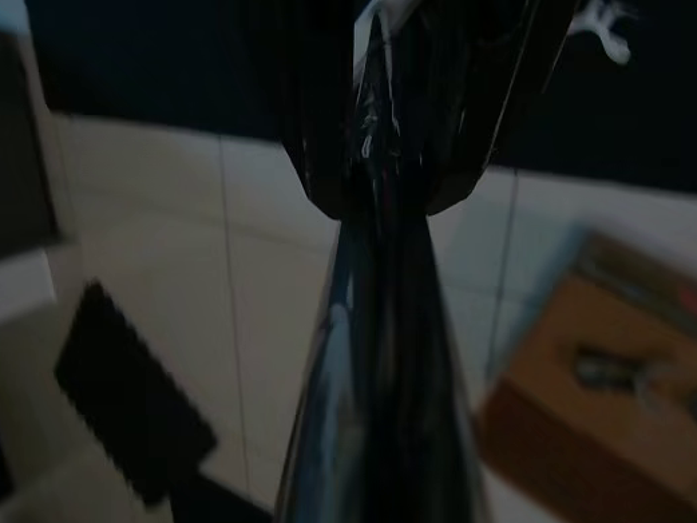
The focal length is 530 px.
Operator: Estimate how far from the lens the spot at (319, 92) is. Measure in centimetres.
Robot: 6.9 centimetres
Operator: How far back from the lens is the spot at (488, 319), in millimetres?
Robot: 732 millimetres
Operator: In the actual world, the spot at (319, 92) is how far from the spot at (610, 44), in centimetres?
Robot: 59.7 centimetres
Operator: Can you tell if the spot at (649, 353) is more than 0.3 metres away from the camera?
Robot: yes
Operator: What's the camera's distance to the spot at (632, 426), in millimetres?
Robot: 651 millimetres
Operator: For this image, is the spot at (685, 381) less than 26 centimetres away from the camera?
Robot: no
